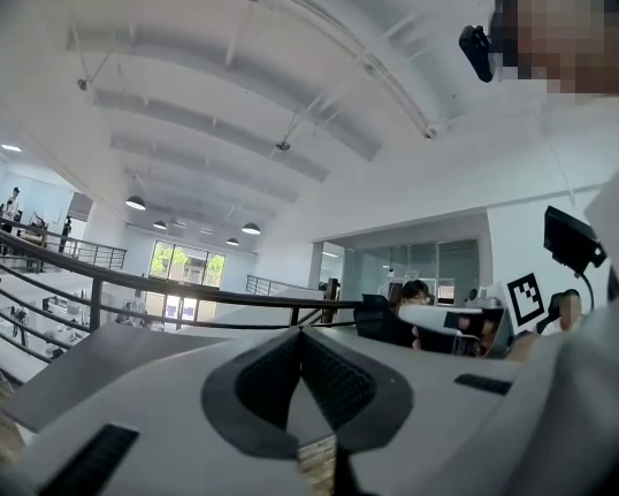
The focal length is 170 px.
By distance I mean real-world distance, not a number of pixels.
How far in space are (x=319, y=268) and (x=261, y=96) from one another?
3.997m

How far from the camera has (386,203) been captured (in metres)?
2.735

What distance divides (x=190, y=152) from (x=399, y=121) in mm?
4711

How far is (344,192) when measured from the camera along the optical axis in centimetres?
362.5

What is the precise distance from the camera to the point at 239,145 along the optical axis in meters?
3.115

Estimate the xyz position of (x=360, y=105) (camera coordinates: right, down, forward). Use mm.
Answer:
(802, -2128, 2111)

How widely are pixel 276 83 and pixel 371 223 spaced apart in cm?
269.7

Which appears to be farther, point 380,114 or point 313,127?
point 313,127

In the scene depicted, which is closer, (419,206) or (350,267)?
(419,206)

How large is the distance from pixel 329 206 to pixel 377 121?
207.3 cm

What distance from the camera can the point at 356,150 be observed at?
9.414 ft

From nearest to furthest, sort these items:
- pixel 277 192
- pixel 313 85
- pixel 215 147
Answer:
1. pixel 313 85
2. pixel 215 147
3. pixel 277 192

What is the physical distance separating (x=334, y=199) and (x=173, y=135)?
13.442ft

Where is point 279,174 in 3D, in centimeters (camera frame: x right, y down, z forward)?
(-80.3, -198.0, 436.8)

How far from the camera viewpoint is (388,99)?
6.199 feet

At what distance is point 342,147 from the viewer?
315.2cm

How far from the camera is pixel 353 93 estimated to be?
1.939m

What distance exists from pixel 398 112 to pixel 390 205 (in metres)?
1.466

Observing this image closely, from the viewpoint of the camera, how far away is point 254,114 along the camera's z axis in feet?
8.294

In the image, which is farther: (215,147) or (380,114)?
(215,147)

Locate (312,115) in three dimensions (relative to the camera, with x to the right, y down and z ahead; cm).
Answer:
(7.3, -208.8, 233.0)

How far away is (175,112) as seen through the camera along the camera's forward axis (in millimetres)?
2273

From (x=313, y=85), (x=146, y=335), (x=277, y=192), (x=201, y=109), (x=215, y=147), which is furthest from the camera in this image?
(x=277, y=192)
